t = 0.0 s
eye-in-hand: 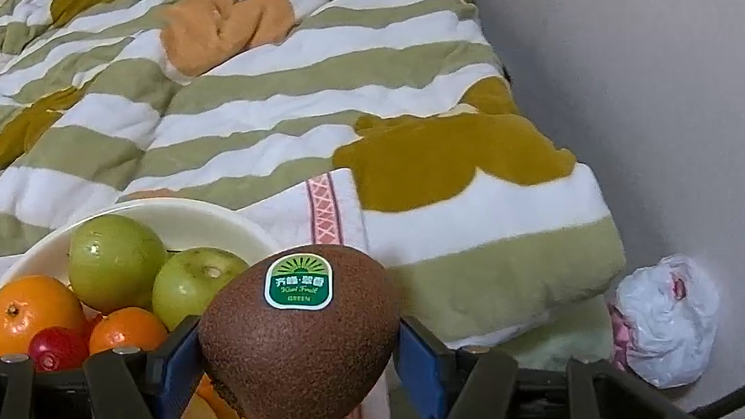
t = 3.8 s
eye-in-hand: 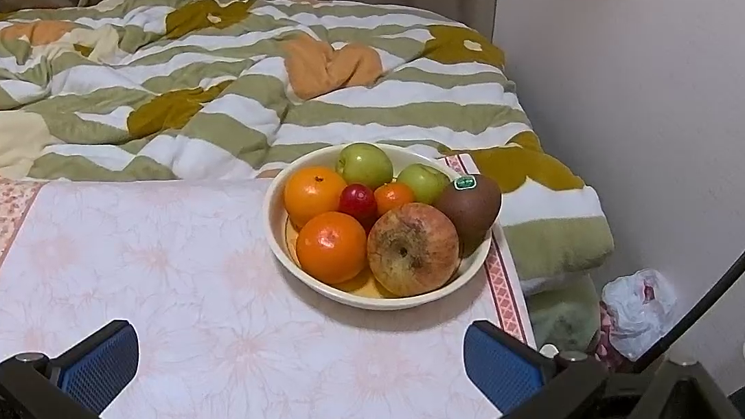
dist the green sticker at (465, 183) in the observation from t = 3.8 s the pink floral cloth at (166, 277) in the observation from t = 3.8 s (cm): 27
